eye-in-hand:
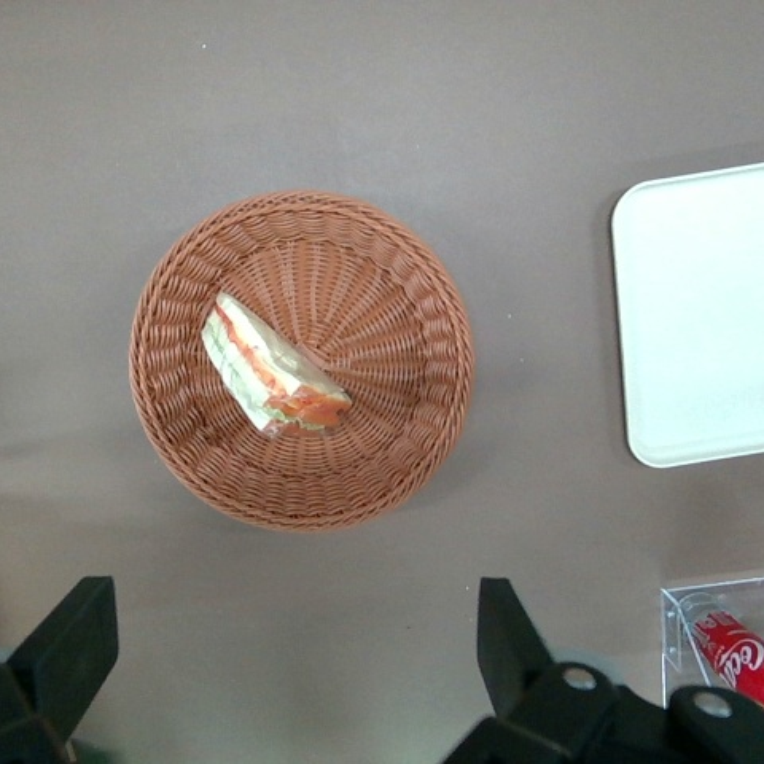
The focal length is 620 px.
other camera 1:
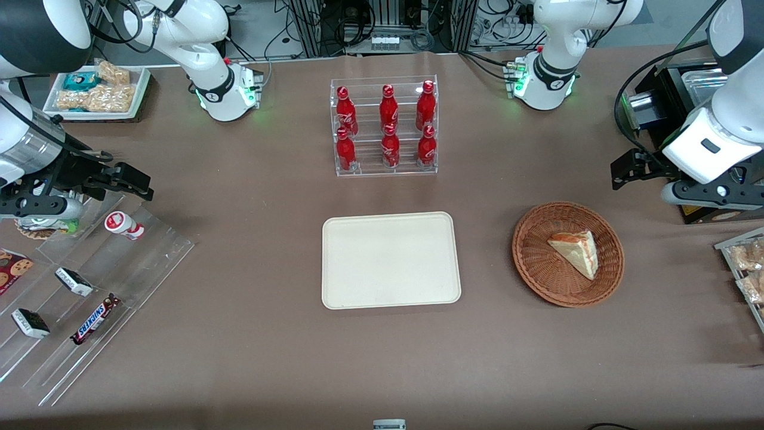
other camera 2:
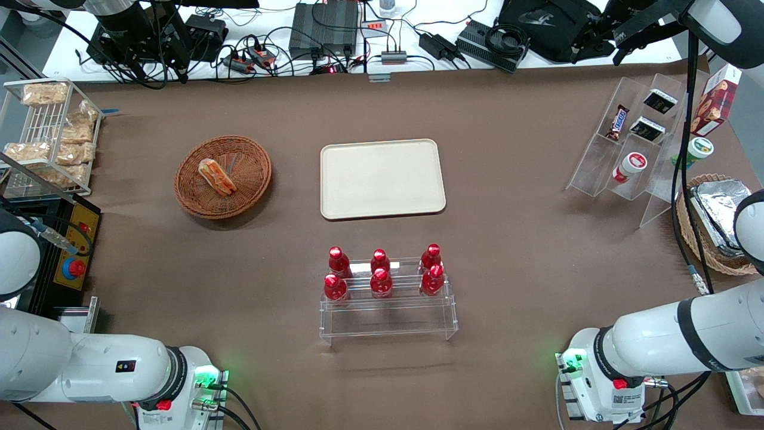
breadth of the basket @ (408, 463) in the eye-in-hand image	29.1 centimetres
